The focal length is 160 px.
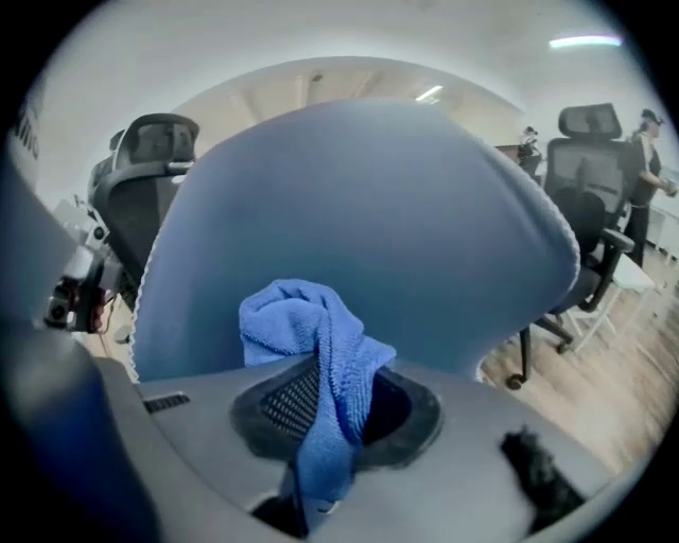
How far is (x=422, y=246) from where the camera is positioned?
120 millimetres

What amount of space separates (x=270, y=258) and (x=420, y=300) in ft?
0.44

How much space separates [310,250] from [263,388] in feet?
0.33

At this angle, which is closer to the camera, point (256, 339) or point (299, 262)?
point (256, 339)

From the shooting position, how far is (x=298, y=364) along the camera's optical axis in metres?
0.09

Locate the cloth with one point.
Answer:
(317, 340)

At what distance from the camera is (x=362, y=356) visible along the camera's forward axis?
8.9 cm

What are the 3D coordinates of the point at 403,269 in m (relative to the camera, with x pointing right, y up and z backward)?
(0.050, 0.002, -0.123)

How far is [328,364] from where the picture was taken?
91 mm

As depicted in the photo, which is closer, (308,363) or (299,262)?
(308,363)

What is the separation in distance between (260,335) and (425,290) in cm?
13.0

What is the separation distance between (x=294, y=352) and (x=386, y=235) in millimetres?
109

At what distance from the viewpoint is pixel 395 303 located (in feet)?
0.41

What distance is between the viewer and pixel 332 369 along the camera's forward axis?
0.281 feet

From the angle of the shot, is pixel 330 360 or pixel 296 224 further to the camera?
pixel 296 224

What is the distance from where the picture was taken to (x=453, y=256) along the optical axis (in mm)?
117

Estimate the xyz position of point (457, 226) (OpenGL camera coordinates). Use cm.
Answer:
(9.8, 3.9, -11.5)

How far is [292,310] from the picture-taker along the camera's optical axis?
103 mm
